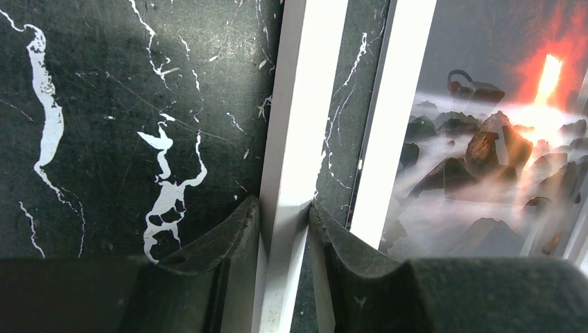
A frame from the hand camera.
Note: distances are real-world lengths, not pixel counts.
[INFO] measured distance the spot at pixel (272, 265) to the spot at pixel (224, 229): 4.9 centimeters
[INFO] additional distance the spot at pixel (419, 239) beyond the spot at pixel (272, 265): 6.6 centimeters
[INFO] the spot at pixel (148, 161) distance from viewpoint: 12.5 centimeters
